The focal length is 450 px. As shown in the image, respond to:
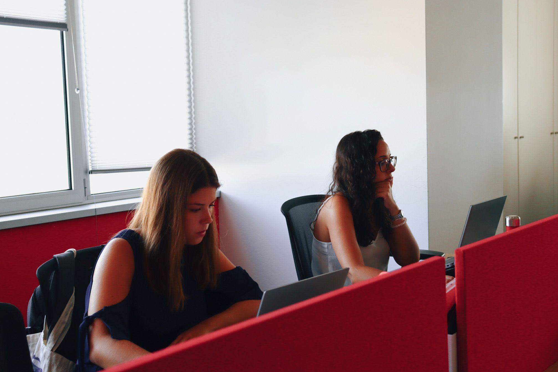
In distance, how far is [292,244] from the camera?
198 centimetres

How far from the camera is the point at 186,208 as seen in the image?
1.32 meters

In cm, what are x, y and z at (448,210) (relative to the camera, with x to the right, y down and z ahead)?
(97, 14, 258)

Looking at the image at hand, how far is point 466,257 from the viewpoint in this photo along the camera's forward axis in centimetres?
88

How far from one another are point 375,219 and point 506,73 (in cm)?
188

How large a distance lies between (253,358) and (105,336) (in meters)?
0.65

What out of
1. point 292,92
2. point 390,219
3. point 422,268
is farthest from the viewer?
point 292,92

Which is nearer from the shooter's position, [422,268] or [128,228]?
[422,268]

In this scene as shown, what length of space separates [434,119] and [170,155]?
1.59 meters

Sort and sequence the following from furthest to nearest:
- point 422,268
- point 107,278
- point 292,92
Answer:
point 292,92, point 107,278, point 422,268

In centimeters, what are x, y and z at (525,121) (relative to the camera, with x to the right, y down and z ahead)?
(187, -49, 343)

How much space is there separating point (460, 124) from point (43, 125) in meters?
2.47

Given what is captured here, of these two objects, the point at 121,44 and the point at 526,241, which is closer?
the point at 526,241

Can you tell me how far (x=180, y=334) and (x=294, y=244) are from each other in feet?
2.56

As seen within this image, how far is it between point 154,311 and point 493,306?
2.94ft

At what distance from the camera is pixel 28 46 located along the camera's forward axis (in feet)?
8.58

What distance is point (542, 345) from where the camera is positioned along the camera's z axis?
109cm

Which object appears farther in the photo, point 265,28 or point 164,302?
point 265,28

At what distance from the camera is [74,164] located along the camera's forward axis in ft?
9.46

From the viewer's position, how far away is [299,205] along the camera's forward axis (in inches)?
81.4

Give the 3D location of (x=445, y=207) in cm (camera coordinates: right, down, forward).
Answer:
(94, 12, 255)

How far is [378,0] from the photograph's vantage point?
8.06 ft

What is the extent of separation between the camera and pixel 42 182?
108 inches
